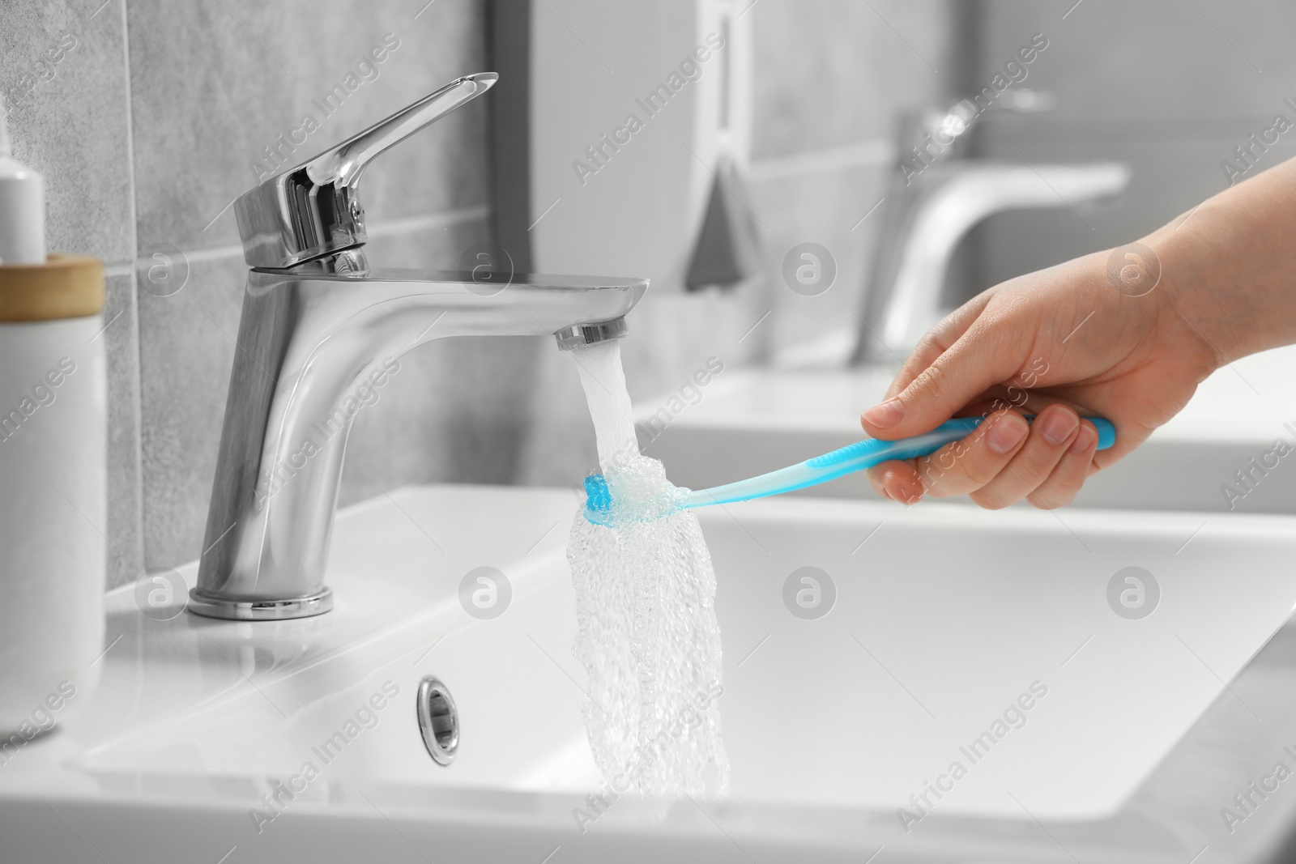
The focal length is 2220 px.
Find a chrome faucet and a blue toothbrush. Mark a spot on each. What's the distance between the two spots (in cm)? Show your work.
Chrome faucet: pixel (343, 356), depth ≈ 72.6 cm
Blue toothbrush: pixel (818, 466), depth ≈ 73.8 cm
Offset across the image ≈ 16.1 cm
Depth offset = 73.8 - 72.6 = 1.2 cm
Straight-line distance = sqrt(offset across the image^2 + depth offset^2) = sqrt(16.1^2 + 1.2^2) = 16.1 cm
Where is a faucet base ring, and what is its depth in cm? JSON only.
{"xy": [261, 606], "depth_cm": 74.2}
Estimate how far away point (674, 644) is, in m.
0.713
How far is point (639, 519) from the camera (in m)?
0.720
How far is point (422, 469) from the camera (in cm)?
98.1
